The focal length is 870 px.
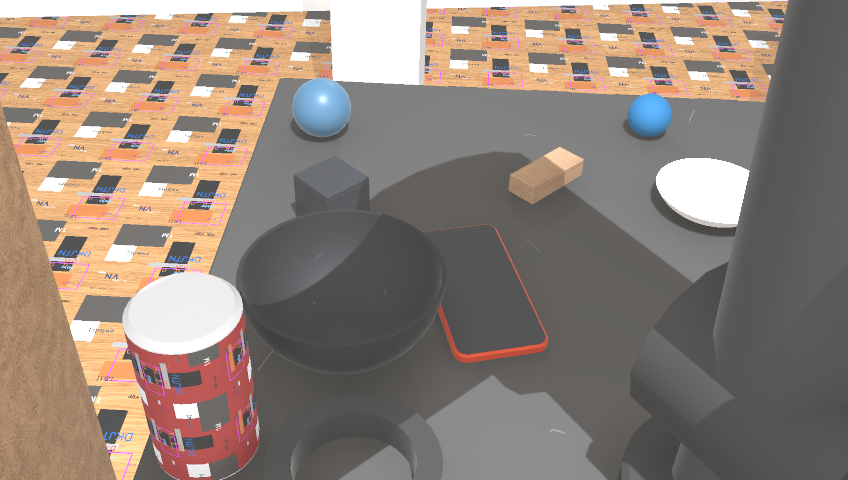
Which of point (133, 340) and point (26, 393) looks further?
point (26, 393)

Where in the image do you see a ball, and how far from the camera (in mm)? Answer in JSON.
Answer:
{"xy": [649, 115], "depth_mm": 851}

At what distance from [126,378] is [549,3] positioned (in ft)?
7.264

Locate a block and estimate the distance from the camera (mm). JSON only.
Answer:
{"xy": [545, 175], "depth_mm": 786}

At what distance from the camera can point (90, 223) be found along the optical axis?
7.200 feet

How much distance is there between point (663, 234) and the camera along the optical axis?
0.755 meters

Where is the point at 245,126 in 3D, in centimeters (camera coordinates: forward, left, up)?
(257.9, 52.6, 33.5)

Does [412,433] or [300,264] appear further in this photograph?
[300,264]

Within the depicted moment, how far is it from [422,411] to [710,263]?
29.0 centimetres

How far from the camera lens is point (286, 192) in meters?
0.786

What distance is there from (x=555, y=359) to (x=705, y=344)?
0.662 feet

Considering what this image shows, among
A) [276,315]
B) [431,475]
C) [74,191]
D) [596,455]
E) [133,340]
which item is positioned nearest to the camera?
[133,340]

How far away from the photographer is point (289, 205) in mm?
771

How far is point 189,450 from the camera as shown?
0.517 meters

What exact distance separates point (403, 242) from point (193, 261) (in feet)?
5.020

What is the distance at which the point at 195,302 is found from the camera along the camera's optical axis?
0.492 metres

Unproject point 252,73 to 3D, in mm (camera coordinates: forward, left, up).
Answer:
(2835, 556, 540)

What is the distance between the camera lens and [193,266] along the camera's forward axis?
2.077 m

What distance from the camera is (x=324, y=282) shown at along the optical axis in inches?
26.48
